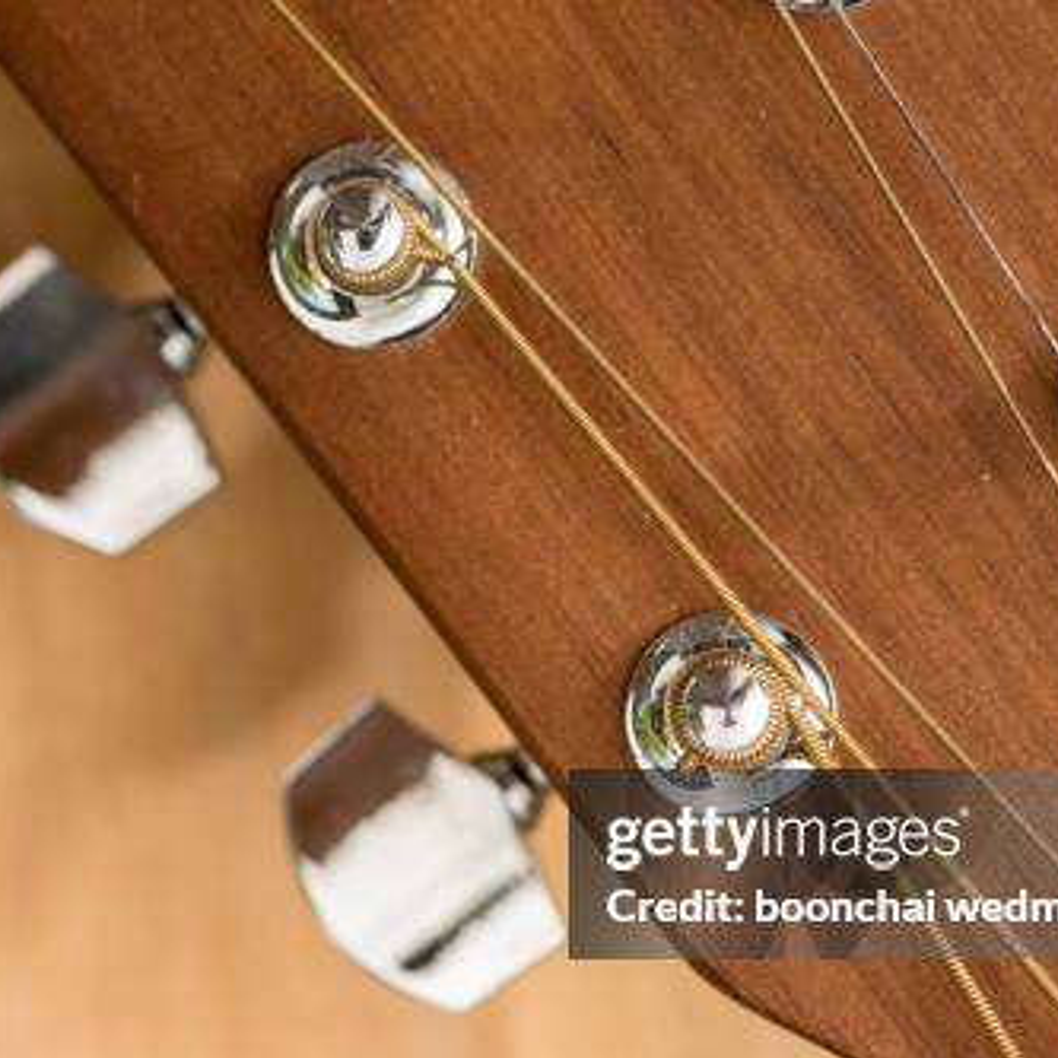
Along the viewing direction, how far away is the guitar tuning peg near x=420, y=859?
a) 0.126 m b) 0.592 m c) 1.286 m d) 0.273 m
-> d
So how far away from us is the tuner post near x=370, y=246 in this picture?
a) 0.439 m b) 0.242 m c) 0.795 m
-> b
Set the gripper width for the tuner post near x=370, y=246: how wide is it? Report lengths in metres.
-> 0.014 m
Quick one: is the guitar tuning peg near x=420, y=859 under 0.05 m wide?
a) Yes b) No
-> a
